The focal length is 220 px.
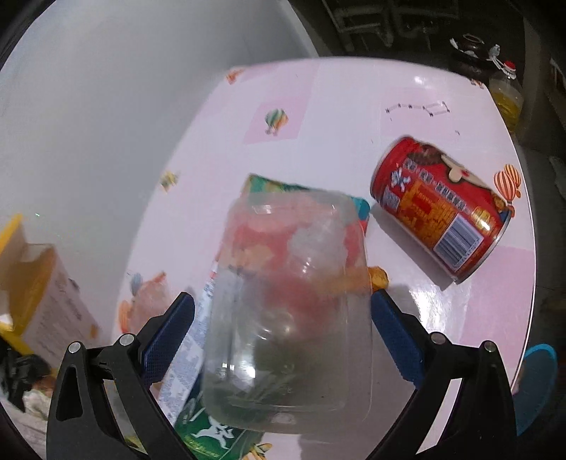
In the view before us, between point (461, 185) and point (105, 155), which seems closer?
point (461, 185)

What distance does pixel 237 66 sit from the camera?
512 millimetres

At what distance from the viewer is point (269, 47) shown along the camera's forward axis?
1.955 feet

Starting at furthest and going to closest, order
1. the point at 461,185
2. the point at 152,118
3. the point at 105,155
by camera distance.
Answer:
the point at 152,118 > the point at 105,155 > the point at 461,185

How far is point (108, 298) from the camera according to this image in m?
0.334

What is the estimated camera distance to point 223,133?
0.335 metres

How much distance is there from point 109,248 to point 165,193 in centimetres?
16.9

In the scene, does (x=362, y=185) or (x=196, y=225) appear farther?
(x=196, y=225)

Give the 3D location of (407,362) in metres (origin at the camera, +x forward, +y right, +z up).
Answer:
(0.062, 0.049, -0.050)

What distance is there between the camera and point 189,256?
0.864 ft

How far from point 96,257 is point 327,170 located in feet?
1.453

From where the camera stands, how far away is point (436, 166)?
0.327ft

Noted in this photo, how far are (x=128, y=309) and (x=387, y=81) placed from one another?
0.549 m

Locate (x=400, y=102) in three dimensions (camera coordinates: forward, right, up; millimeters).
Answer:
(196, 142, 156)

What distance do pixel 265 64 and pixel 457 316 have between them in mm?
552

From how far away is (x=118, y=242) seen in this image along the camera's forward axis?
1.163ft

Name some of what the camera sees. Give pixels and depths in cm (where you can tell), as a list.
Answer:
- green packet (209, 432)
- blue basket (538, 382)
- clear plastic container (294, 311)
- red drink can (442, 209): 9.5 cm

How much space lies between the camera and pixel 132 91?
0.301 m
